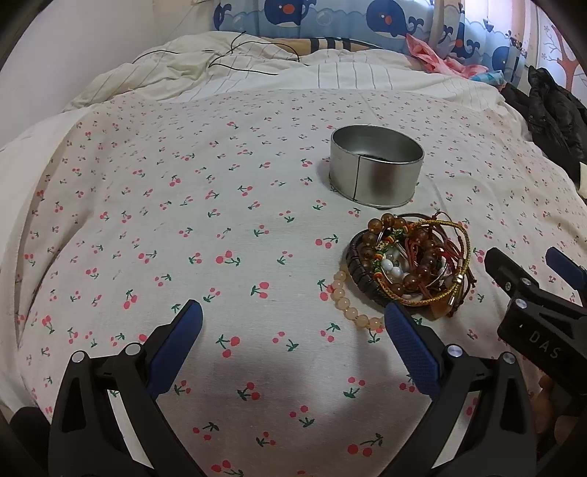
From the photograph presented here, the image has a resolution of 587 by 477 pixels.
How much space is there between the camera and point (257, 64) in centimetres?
61.3

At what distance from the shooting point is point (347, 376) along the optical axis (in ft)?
0.362

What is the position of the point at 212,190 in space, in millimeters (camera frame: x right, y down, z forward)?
(-82, -51, 223)

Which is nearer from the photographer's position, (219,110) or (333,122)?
(333,122)

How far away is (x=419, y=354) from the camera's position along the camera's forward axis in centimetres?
7.0

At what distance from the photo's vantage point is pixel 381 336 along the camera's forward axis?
0.128 m

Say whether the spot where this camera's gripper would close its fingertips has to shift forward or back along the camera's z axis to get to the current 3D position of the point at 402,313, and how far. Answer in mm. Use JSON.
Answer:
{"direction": "back", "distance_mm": 37}

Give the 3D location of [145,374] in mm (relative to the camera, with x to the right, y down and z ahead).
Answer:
(-51, 46, 56)

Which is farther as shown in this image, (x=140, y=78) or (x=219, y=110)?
(x=140, y=78)

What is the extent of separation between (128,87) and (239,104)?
41.7 cm

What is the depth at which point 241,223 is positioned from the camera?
19.4 cm

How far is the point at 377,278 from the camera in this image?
0.145m

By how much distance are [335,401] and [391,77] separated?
0.771 meters

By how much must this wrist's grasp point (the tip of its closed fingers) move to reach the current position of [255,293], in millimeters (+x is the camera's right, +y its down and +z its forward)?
(-25, 3, 21)

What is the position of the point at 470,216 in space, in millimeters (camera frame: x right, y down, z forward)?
(198, -26, 193)

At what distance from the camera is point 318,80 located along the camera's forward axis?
1.693ft

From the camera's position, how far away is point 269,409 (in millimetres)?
96

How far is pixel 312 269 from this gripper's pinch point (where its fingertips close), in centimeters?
4.1

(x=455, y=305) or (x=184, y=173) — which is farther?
(x=184, y=173)

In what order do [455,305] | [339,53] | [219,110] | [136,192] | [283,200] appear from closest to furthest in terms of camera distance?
[455,305], [283,200], [136,192], [219,110], [339,53]

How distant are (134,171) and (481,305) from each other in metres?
0.424

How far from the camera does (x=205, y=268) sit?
166mm

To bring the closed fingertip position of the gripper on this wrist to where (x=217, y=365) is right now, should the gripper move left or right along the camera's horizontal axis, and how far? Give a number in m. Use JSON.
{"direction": "left", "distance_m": 0.044}

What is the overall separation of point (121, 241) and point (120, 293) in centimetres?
6.5

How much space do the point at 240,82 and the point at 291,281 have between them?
0.619 meters

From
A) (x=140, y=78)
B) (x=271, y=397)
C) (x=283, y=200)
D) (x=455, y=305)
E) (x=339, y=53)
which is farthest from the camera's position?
(x=339, y=53)

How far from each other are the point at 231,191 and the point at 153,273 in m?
0.110
